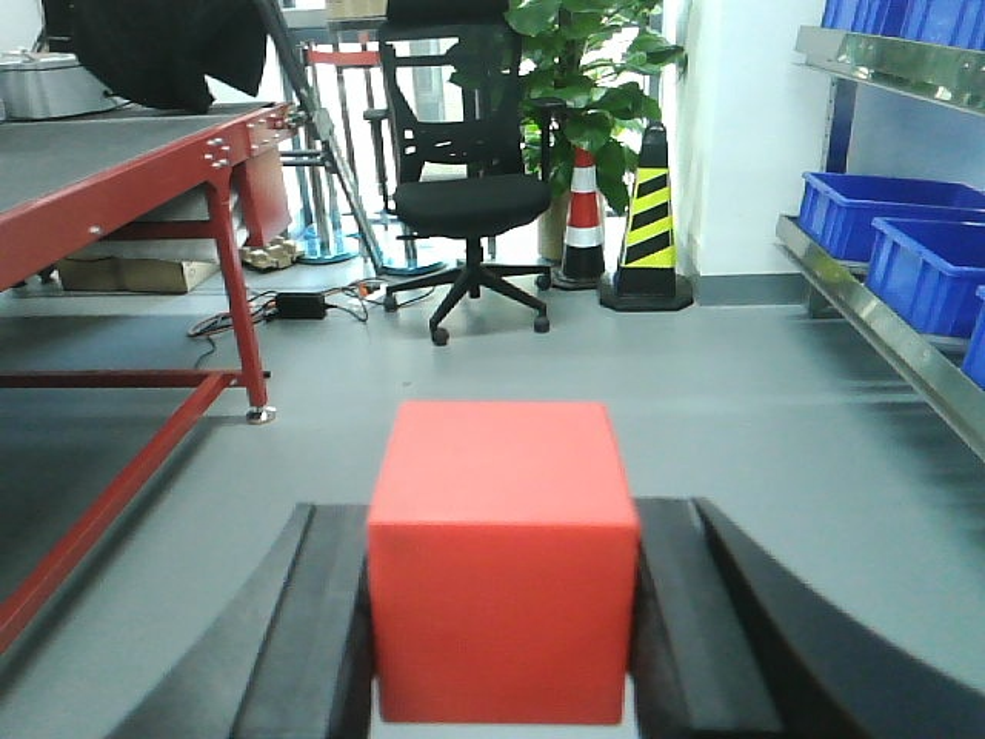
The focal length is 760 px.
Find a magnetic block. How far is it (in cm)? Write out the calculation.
Pixel: (504, 524)
Endpoints: (368, 562), (636, 562)
Size in the image = 636 - 368 = 268 px
Real size ~ 3.2 cm
Distance = focal length * real size / size in the image = 760 * 3.2 / 268 = 9.1 cm
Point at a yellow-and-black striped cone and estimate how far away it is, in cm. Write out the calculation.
Pixel: (644, 284)
Endpoints: (645, 131), (645, 310)
Size in the image = 310 - 131 = 179 px
Real size ~ 61.1 cm
Distance = focal length * real size / size in the image = 760 * 61.1 / 179 = 259.4 cm
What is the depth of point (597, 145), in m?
2.74
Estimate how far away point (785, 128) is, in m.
2.42
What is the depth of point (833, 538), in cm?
156.8
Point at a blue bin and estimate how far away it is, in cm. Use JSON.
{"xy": [928, 262], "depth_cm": 153.8}
